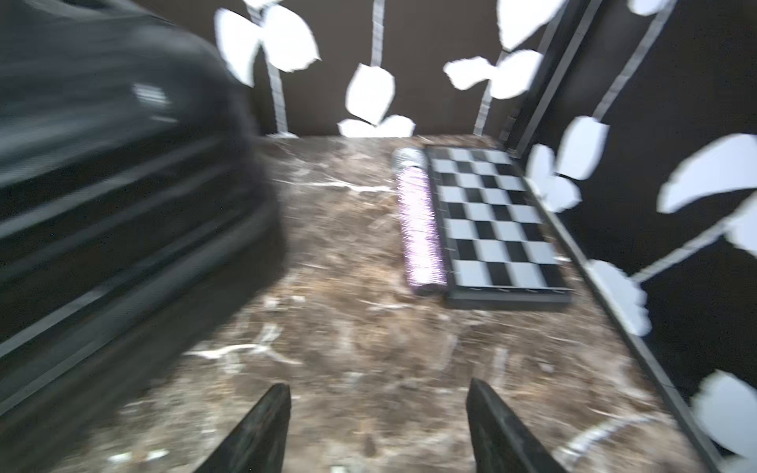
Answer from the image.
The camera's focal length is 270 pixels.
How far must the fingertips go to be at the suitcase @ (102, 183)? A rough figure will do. about 18 cm
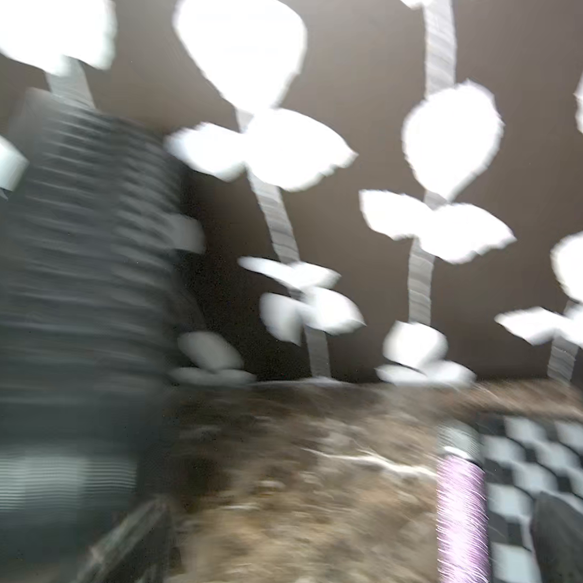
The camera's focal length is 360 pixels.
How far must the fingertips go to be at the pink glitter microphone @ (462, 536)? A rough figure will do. about 38 cm
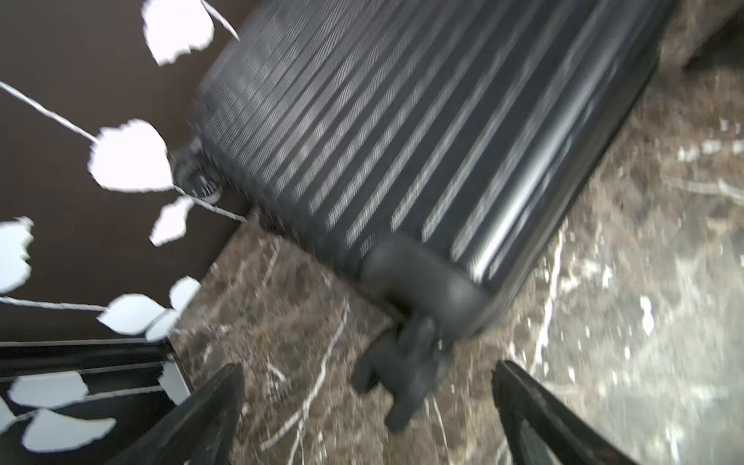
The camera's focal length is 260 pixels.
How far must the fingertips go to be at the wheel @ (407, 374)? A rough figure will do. about 7 cm
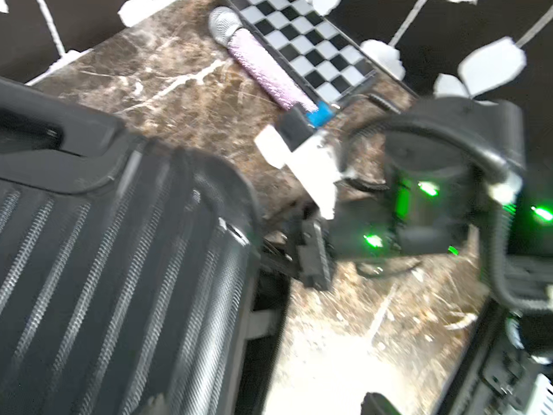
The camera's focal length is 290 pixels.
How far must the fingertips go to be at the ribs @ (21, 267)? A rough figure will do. about 15 cm
